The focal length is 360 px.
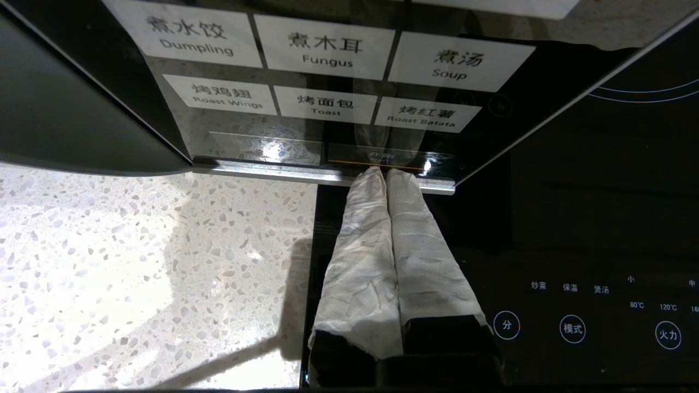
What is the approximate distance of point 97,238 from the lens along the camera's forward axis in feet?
0.534

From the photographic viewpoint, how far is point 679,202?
0.595 ft

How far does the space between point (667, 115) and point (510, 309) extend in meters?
0.142

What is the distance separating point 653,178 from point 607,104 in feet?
0.150

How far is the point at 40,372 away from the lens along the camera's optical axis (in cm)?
15.0

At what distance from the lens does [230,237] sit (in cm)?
16.6

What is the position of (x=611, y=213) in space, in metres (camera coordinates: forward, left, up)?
(0.177, -0.131, -0.006)

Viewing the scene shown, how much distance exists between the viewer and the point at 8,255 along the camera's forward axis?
6.26 inches

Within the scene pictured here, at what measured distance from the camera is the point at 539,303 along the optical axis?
6.47 inches

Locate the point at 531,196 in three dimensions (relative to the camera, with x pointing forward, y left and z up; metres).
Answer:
(0.178, -0.091, 0.002)

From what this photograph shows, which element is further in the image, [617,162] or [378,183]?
[617,162]

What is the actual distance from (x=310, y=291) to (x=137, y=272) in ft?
0.260

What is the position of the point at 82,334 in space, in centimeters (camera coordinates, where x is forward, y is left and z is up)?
(15.4, 11.7, -5.9)

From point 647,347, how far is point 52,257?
0.276 meters

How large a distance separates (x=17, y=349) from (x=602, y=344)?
0.259 metres

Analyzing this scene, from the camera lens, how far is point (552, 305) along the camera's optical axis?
164mm

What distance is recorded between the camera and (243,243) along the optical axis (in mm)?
166

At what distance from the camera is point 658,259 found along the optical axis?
172 millimetres

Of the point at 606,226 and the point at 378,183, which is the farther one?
the point at 606,226

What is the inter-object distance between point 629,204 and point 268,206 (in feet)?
0.594
